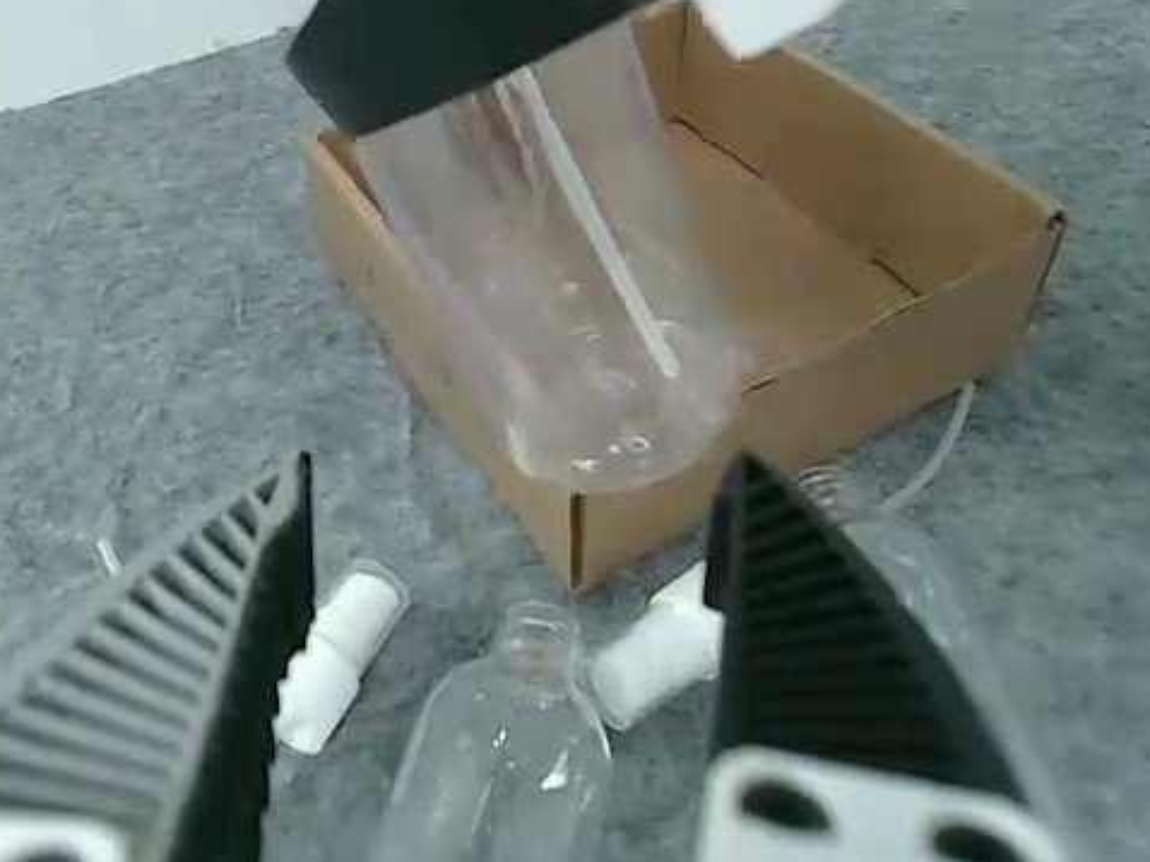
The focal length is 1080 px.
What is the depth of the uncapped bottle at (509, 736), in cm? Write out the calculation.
Real span: about 4.1 cm
Edge pixels: (412, 736), (607, 736)
Span in pixels = 607 - 412 = 195 px
Distance from the camera = focal length * real span / span in pixels = 1080 * 4.1 / 195 = 22.7 cm
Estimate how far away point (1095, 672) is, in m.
0.224
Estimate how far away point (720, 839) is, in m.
0.070
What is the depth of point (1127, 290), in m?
0.288
